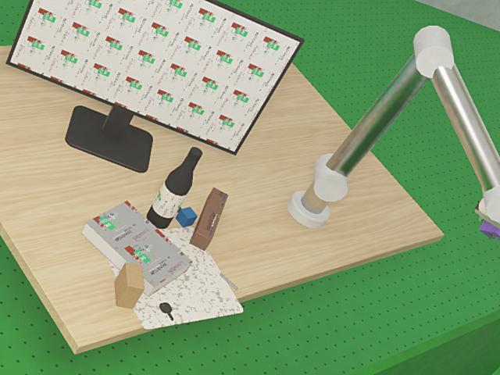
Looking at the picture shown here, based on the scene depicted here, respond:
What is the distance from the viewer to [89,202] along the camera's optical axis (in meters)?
2.289

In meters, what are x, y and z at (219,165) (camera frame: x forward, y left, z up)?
(2.624, 0.083, 0.060)

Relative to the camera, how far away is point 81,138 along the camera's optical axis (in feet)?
7.964

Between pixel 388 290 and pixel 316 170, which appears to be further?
pixel 388 290

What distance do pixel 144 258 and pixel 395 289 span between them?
1.688 m

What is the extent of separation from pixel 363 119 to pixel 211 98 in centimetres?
38.3

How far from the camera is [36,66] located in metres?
2.351

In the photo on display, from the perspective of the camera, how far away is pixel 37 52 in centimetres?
232.6

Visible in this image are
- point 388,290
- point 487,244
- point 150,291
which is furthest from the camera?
point 487,244

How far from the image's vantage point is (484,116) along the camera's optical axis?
5066 millimetres

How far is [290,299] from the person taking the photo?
3.352 m

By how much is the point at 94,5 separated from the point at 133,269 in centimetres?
62.2

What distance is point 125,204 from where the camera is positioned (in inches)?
89.92

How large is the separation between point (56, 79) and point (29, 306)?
769 mm

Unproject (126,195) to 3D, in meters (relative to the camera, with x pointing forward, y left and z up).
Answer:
(2.365, 0.299, -0.020)

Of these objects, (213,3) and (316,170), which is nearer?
(213,3)

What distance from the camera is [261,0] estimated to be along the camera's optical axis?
4866 mm
